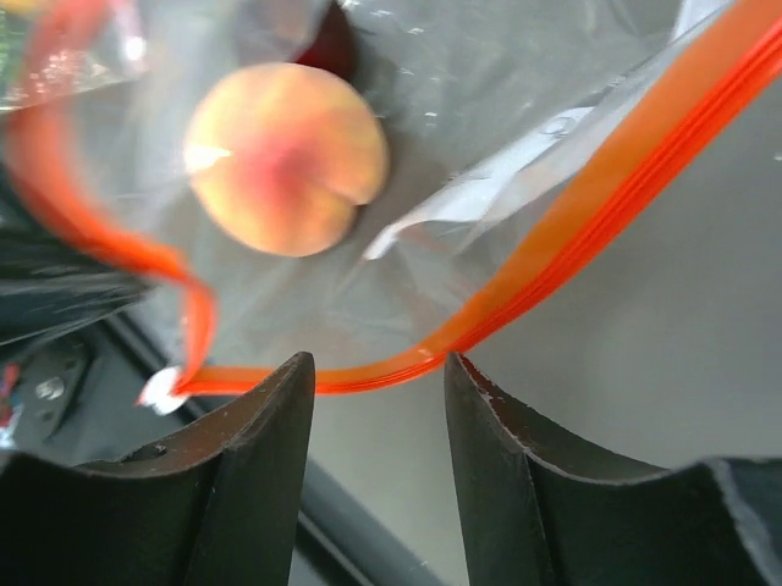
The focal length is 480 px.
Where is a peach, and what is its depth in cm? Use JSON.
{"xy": [286, 151], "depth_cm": 18.1}
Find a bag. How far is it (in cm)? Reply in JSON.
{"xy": [452, 271], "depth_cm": 19.9}
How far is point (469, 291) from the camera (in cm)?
19.5
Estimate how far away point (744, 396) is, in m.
0.149
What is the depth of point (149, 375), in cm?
28.3
